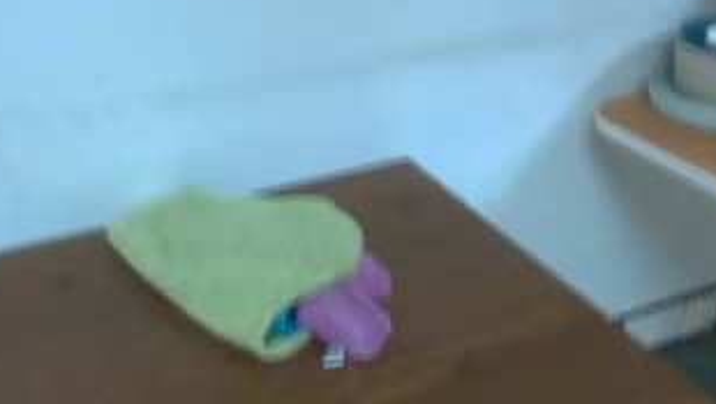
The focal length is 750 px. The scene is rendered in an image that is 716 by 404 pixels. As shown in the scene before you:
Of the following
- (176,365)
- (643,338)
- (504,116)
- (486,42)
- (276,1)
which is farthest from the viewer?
(643,338)

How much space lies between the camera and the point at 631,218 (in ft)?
4.32

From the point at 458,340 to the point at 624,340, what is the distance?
0.483 ft

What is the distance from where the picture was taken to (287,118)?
90.3cm

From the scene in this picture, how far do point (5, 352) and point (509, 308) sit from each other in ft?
1.53

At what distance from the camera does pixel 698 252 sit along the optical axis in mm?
1456

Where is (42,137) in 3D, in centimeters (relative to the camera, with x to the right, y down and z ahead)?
(-33.8, -6.9, 76.4)

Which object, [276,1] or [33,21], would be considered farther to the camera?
[276,1]

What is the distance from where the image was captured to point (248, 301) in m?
0.65

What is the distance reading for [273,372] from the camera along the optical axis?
0.64 m

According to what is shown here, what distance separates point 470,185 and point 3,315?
2.174ft

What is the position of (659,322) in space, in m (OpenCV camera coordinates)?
(0.582, 0.236, 1.569)

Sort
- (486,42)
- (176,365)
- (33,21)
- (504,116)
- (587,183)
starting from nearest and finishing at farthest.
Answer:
(176,365) < (33,21) < (486,42) < (504,116) < (587,183)

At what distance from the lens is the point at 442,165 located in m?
1.06

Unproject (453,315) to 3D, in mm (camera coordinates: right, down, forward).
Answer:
(86, 106, 722)

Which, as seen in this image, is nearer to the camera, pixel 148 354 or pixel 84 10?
pixel 148 354

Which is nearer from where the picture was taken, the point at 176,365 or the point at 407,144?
the point at 176,365

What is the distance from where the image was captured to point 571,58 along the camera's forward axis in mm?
1088

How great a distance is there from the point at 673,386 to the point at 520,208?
0.54 meters

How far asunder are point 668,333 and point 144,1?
1.28 m

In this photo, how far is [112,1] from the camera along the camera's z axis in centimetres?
74.1

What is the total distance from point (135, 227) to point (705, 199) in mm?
1032

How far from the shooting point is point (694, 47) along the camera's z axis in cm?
105.3
